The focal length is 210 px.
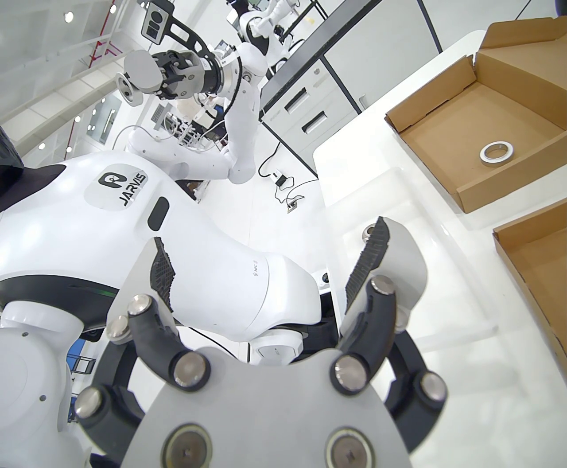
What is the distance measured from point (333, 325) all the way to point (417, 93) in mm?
600

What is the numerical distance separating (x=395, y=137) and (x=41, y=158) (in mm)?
6571

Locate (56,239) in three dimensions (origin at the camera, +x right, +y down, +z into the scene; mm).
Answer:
(-264, 15, 247)

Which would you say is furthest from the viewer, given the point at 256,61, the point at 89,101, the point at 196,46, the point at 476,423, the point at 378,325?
the point at 89,101

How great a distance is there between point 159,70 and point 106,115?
666.4 centimetres

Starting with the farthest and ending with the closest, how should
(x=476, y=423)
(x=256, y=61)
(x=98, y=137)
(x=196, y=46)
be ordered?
(x=98, y=137) > (x=256, y=61) > (x=196, y=46) > (x=476, y=423)

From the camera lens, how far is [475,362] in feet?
0.868

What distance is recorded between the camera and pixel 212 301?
1.291 ft

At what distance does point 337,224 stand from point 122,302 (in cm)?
48.5

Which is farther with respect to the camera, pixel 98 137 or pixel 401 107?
pixel 98 137

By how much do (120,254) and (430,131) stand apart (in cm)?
66.3

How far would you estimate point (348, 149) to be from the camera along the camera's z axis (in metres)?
0.683

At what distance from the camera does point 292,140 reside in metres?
1.022

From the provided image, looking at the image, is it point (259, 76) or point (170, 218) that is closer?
point (170, 218)

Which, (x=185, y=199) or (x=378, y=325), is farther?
(x=185, y=199)

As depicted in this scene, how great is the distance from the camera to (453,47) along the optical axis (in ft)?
1.788

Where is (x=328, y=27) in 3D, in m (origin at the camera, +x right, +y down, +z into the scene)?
(0.218, -0.796, 0.800)

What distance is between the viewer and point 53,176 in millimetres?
293

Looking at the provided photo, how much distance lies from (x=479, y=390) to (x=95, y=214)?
1.812 ft

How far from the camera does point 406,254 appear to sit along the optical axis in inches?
3.07

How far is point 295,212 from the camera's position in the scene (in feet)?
5.919

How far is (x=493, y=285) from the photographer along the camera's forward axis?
288 millimetres

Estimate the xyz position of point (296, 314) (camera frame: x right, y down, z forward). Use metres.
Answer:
(0.049, 0.200, 0.487)
